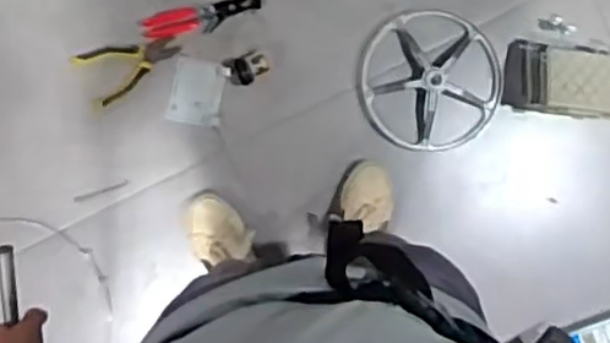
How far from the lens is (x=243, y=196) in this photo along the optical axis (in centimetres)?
147.9

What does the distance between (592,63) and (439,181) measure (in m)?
0.350

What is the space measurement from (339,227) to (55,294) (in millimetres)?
913

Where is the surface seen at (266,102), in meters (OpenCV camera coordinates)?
(-0.071, -0.128, 1.473)

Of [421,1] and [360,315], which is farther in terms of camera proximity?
[421,1]

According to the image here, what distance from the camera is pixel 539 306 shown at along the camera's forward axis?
1.605 metres

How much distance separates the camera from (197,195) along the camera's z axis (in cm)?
147.2

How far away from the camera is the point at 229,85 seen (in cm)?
146.5

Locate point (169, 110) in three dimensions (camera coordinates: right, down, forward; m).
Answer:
(-0.248, -0.111, 1.464)

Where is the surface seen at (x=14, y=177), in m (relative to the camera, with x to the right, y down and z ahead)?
(-0.524, 0.009, 1.447)

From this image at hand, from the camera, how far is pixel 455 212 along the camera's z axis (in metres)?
1.523

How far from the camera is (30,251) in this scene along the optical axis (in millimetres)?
1436

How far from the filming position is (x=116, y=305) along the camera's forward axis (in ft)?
4.727

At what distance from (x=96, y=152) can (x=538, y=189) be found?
838mm

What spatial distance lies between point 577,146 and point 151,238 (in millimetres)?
827

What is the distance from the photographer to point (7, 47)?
1.443m

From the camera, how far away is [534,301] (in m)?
1.600

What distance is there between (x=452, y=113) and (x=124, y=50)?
0.618 meters

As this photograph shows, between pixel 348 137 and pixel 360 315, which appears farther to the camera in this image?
pixel 348 137

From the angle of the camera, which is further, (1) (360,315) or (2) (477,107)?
(2) (477,107)

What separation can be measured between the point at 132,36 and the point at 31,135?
0.256m
